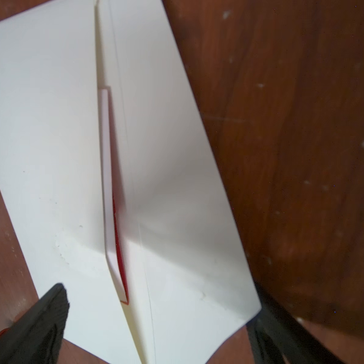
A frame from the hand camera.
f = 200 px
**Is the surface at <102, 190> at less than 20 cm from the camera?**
Yes

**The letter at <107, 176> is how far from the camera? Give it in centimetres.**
9.8 cm

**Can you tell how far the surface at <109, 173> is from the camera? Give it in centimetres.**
9.7 cm

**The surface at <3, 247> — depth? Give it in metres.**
0.159 m

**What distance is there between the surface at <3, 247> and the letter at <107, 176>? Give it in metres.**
0.144 m

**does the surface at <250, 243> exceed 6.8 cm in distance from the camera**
Yes

